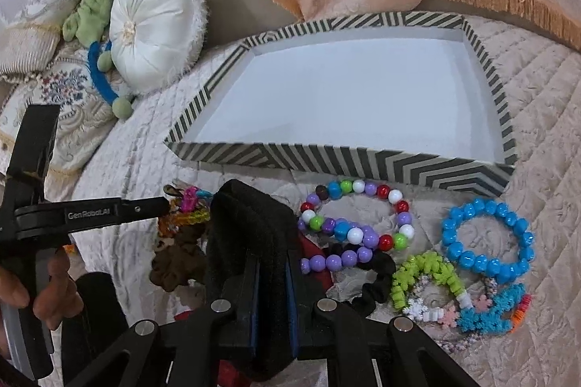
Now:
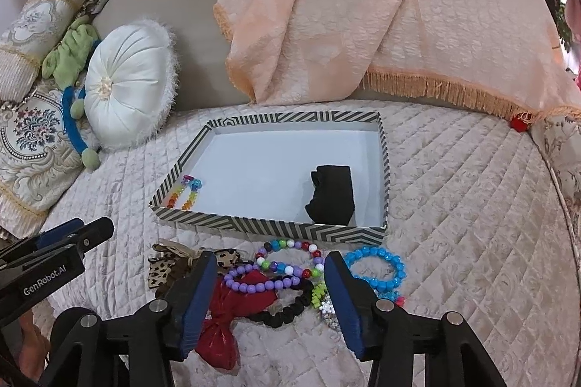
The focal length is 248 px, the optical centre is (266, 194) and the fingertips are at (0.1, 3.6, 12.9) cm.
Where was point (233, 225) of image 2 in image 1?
[269, 159]
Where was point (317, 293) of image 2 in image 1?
[402, 282]
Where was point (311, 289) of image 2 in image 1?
[392, 273]
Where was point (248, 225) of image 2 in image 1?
[291, 157]
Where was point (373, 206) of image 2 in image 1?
[482, 134]
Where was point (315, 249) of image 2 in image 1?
[399, 198]
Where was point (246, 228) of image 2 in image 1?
[289, 161]
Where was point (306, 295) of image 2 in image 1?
[383, 283]
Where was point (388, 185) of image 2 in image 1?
[503, 101]
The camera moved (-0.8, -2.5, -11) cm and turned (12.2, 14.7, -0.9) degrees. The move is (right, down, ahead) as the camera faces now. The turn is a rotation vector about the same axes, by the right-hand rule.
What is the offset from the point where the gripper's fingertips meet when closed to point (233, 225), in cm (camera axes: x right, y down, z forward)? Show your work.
Match in image 1: (269, 159)
Lens distortion: small
With the camera's turn undone = (269, 159) rotated by (-12.2, -14.7, 0.9) degrees = (204, 212)
Parallax in x = 204 - 233 = -29 px
Pixels from centre = 204 - 266 = -62 px
Depth = (focal length * move right - pixels from centre * move ahead) / parallax = (248 * (-0.8) - (-62) * (-11)) / (-29) = (-198.4 - 682) / (-29) = -880.4 / (-29) = 30.4 cm
Right of the camera = (x - centre x) * depth / focal length = (233 - 266) * 30.4 / 248 = -4.0 cm
Down from the camera = (y - centre y) * depth / focal length = (225 - 194) * 30.4 / 248 = 3.8 cm
From the fingertips = (right, down, depth) - fingertips = (-4.0, 3.8, 30.4) - (0.1, 3.6, 12.9) = (-4.1, 0.2, 17.5) cm
Between the fingers? no
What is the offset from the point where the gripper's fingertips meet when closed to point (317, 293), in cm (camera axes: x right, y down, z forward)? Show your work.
Match in image 1: (402, 282)
Lens distortion: noticeable, but triangulation still works here
With the camera's turn undone = (402, 282) rotated by (-12.2, -14.7, 0.9) degrees = (335, 336)
Parallax in y = 336 - 293 = 43 px
Pixels from centre = 336 - 194 = 142 px
Depth = (focal length * move down - pixels from centre * move ahead) / parallax = (248 * (-2.5) - 142 * (-11)) / 43 = (-620 - (-1562)) / 43 = 942 / 43 = 21.9 cm
Right of the camera: about 4.9 cm
Down from the camera: about 9.4 cm
From the fingertips = (right, down, depth) - fingertips = (4.9, 9.4, 21.9) - (0.1, 3.6, 12.9) = (4.8, 5.8, 9.0) cm
Between the fingers? no
